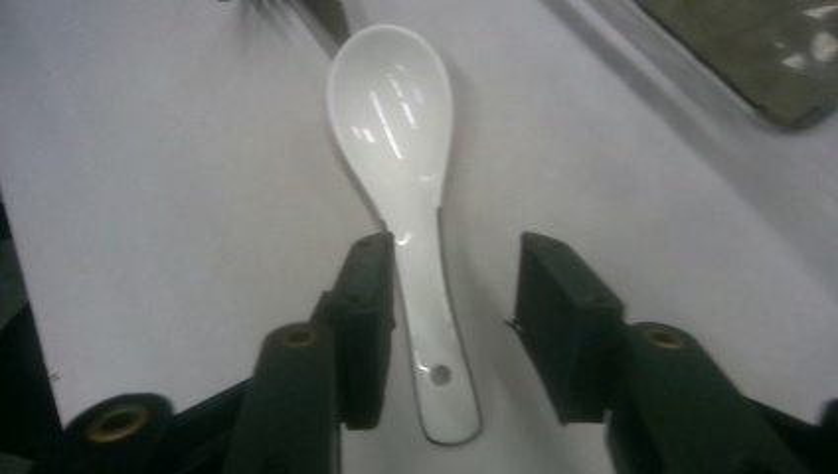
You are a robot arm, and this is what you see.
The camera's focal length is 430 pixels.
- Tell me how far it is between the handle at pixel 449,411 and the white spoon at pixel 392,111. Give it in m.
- around 0.102m
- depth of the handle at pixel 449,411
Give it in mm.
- around 130mm
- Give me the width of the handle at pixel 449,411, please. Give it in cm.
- around 1.5cm
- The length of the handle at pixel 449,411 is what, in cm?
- around 7.1cm
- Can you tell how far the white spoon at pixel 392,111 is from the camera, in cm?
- around 15.3cm
